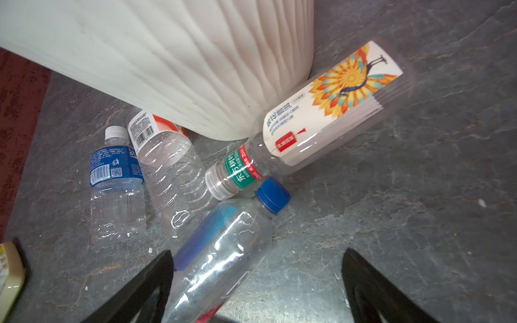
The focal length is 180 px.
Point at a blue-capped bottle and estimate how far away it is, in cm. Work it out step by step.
Location: (227, 247)
Edges: (195, 230), (249, 275)
Apparent size = sqrt((249 - 195)^2 + (275 - 230)^2) = 70 px
Actual size ≈ 6.4 cm
Depth = focal length * actual size / apparent size = 180 * 6.4 / 70 = 16.5 cm
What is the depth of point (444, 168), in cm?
16.5
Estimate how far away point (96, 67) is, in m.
0.100
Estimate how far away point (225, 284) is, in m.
0.157
